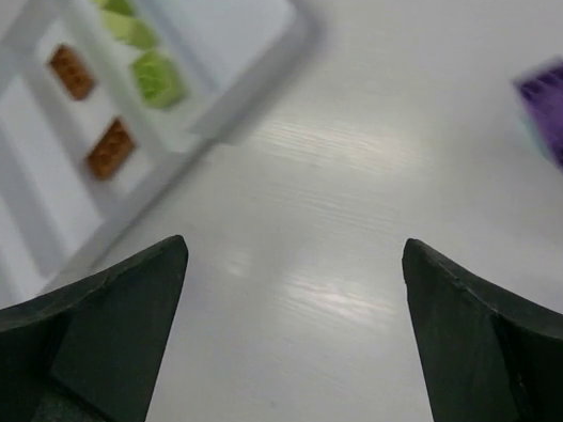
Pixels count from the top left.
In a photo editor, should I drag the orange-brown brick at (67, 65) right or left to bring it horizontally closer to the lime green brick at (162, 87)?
right
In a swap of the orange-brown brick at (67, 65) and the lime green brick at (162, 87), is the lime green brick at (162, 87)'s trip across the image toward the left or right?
left
